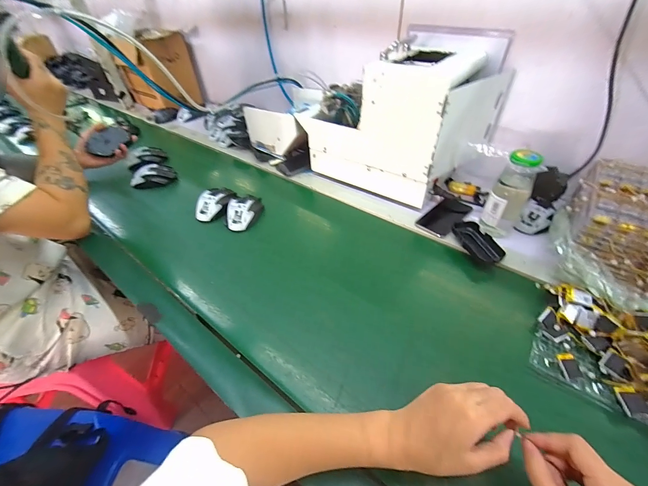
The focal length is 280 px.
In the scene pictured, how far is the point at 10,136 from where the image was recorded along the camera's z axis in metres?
1.258

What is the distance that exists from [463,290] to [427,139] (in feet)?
0.950

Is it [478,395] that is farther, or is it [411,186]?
[411,186]

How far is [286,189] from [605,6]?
73.4cm

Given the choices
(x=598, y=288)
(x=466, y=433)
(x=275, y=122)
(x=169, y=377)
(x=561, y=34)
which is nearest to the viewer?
(x=466, y=433)

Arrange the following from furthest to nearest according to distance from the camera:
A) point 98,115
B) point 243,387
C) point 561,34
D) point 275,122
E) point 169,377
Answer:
point 98,115 → point 169,377 → point 275,122 → point 561,34 → point 243,387

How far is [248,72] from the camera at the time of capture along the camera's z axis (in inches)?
44.40

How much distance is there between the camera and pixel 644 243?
398 mm

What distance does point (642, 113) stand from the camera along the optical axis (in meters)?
0.537

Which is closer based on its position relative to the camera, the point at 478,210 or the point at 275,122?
the point at 478,210

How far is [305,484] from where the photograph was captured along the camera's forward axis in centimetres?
30.3

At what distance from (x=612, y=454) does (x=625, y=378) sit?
9.1cm

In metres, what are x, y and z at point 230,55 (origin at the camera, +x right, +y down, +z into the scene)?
(-0.372, -0.744, 1.126)

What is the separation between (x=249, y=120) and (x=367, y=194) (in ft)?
1.449

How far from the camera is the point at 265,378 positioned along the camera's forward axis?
39.5 centimetres

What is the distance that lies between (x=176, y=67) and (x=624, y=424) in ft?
5.547

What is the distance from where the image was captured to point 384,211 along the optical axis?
25.90 inches

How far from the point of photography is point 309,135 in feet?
2.413

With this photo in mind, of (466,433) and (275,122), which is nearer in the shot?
(466,433)

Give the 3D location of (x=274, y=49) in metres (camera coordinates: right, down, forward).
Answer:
(-0.160, -0.632, 0.924)

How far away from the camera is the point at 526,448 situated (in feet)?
0.850

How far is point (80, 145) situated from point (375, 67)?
86.5cm

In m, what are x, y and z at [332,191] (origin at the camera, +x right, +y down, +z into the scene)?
(0.022, -0.135, 0.738)
